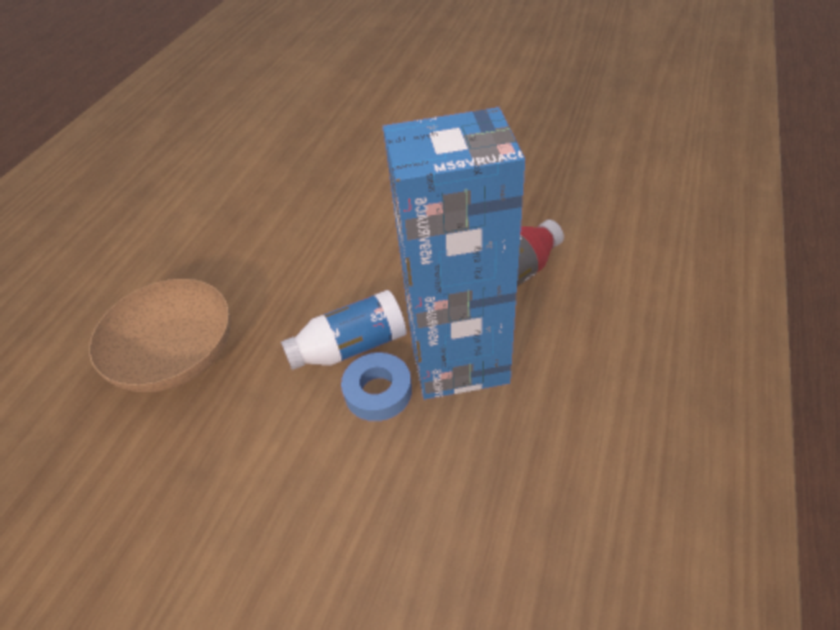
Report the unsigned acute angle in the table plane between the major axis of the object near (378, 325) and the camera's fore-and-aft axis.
70°.
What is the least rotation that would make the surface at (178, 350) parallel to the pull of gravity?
90°.
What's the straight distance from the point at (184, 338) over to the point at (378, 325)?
22 centimeters.
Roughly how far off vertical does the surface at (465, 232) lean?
0°.
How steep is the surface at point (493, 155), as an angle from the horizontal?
2°.
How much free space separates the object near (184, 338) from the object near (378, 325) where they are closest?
6 centimeters.
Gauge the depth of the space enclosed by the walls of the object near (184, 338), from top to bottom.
4 centimeters.
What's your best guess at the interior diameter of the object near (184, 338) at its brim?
14 centimeters.
